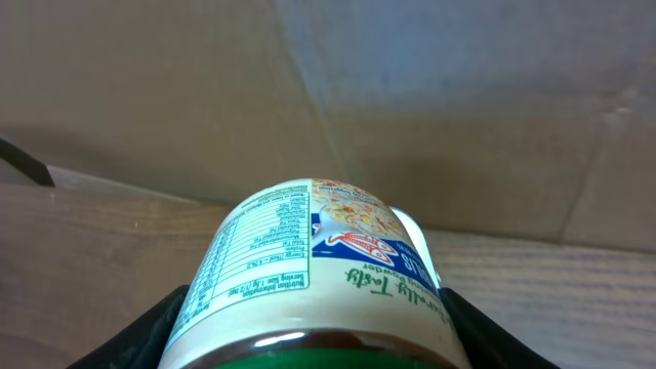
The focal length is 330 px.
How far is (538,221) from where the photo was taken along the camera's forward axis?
223 millimetres

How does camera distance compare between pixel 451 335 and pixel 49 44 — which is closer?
pixel 451 335

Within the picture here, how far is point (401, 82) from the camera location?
17.0 centimetres

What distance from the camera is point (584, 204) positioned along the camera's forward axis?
19.6 centimetres

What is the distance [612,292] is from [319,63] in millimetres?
222

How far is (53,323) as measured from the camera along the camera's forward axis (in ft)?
1.06

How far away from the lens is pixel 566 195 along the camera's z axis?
0.639ft

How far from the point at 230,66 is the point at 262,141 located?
0.223ft

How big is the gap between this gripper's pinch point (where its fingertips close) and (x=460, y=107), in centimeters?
12.6

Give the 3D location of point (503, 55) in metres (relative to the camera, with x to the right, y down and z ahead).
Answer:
(0.077, -0.055, 0.141)

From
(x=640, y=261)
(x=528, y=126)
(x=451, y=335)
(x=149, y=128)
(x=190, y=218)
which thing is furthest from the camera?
(x=190, y=218)

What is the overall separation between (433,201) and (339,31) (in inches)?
5.64

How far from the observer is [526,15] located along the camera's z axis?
12.6cm

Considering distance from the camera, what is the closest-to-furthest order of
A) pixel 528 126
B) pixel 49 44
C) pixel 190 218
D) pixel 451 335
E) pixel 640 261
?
1. pixel 451 335
2. pixel 528 126
3. pixel 640 261
4. pixel 49 44
5. pixel 190 218

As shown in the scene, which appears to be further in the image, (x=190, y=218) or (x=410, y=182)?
(x=190, y=218)

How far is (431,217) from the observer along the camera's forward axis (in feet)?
0.87

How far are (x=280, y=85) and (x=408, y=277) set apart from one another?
161 mm

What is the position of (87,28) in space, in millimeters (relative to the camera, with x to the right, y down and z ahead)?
(-156, -102, 216)

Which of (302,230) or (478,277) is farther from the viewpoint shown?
(478,277)

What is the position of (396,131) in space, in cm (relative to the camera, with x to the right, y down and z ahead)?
(4.3, -3.1, 20.0)

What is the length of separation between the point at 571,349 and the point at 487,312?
0.05 metres

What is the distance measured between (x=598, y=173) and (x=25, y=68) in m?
0.43

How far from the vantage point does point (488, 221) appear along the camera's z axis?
0.24 meters

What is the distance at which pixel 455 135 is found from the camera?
18.7 centimetres

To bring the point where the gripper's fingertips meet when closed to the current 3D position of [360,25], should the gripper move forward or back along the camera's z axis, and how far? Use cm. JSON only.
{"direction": "forward", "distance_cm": 5.7}

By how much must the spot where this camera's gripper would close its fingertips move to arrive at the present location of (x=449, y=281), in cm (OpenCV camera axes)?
(8.8, 3.5, 14.0)

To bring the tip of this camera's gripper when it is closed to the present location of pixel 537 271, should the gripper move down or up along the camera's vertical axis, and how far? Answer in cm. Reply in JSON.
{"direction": "down", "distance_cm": 2.4}
